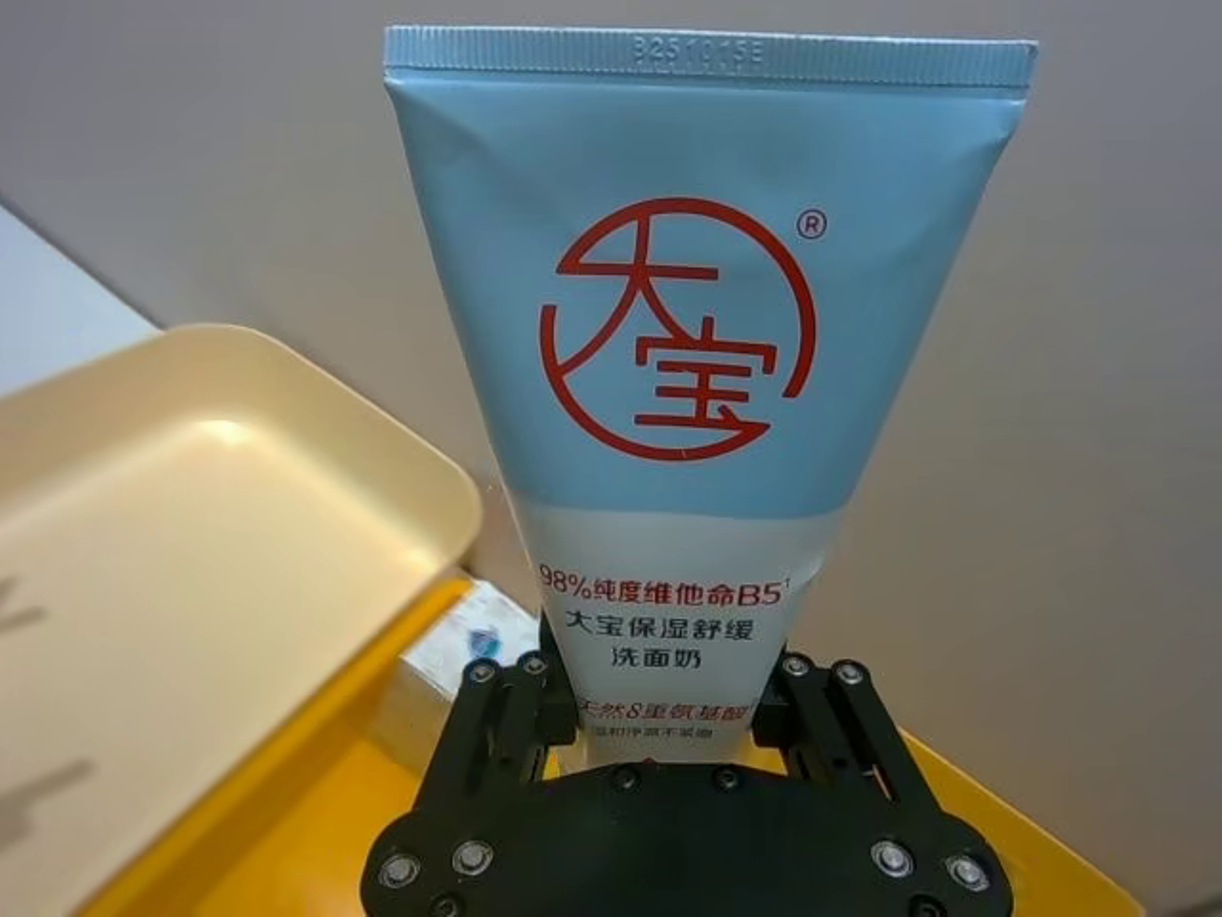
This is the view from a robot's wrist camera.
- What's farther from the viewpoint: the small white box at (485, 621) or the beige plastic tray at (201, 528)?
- The beige plastic tray.
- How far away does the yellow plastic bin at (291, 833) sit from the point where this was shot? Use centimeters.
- Around 36.5 centimetres.
